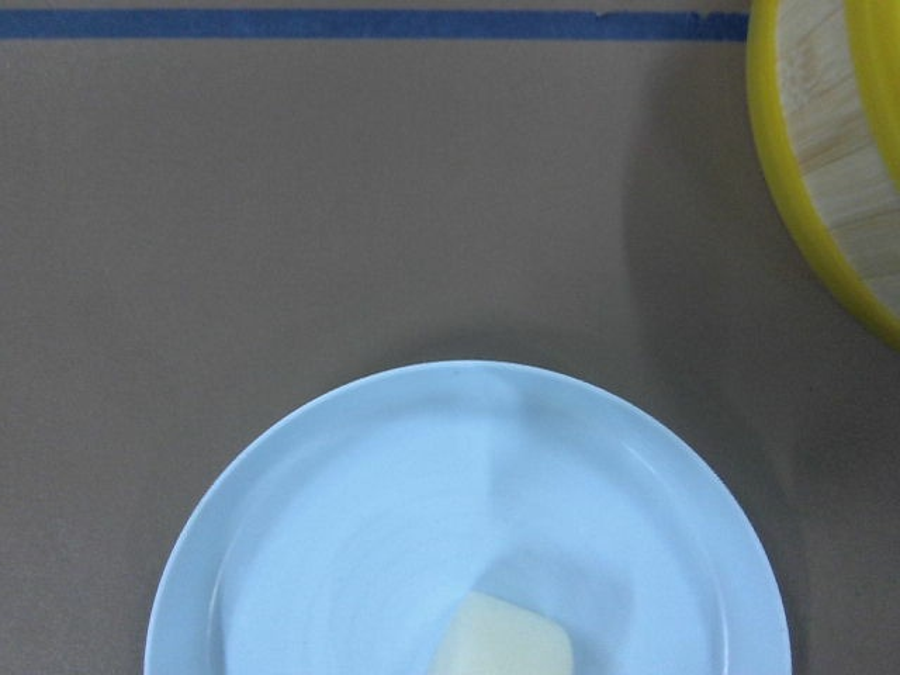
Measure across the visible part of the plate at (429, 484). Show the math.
Physical span ≈ 15.8 cm
Edge pixels: (190, 518), (746, 518)
Apparent span = 746 - 190 = 556 px
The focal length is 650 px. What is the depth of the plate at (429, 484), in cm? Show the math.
Depth = focal length * physical span / apparent span = 650 * 15.8 / 556 = 18.5 cm
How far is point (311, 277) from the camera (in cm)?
20.8
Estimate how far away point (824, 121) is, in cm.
17.2
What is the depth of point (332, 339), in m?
0.21
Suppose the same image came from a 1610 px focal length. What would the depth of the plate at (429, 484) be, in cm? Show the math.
Depth = focal length * physical span / apparent span = 1610 * 15.8 / 556 = 45.8 cm
